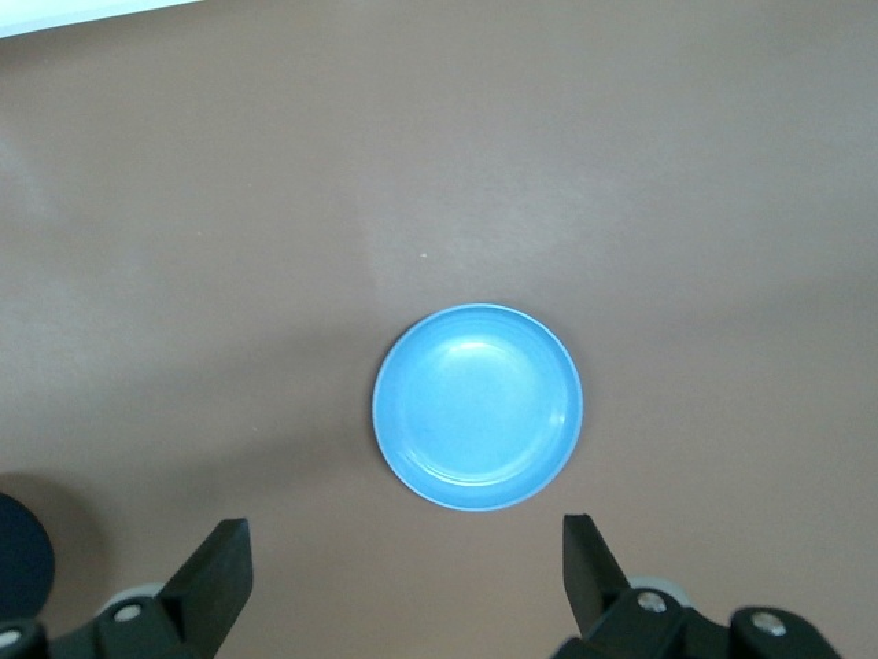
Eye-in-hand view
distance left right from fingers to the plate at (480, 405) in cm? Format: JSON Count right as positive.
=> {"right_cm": 5.1}
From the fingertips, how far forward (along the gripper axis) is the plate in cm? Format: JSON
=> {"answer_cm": 34.8}
